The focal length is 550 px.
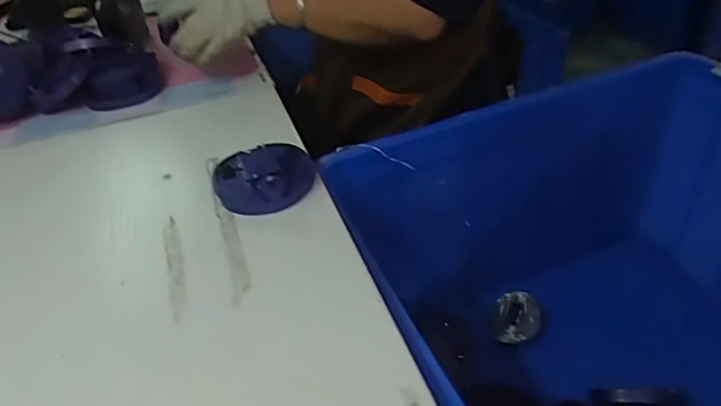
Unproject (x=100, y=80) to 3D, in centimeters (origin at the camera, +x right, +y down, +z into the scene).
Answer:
(-37.6, -17.8, 80.0)

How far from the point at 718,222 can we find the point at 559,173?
0.816 ft

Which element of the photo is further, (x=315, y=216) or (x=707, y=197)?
(x=707, y=197)

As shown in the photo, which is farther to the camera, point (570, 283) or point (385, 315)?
point (570, 283)

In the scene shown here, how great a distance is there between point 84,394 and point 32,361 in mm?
66

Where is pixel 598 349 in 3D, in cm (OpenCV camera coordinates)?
(39.8, 24.5, 92.3)

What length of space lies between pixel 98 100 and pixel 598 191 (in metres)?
0.80

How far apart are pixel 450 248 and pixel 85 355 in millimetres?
546

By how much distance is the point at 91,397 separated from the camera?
40.6cm

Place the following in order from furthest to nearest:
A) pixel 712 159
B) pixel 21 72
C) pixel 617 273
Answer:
pixel 617 273 > pixel 712 159 > pixel 21 72

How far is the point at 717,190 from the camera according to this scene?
2.856 feet

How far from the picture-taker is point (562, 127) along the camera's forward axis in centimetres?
83.1

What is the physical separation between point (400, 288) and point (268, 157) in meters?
0.32

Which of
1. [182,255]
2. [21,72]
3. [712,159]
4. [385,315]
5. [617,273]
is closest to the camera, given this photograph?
[385,315]

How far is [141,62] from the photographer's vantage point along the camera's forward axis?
81.3 cm

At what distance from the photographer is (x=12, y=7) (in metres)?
1.05

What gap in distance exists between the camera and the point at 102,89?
0.80m

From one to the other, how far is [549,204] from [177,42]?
638 mm

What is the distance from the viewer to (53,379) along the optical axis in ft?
1.38

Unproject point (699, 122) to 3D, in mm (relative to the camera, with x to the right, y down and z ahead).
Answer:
(500, -118, 814)

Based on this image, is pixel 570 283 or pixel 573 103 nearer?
pixel 573 103

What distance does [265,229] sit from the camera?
53.4 cm

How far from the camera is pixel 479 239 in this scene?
89.4 cm
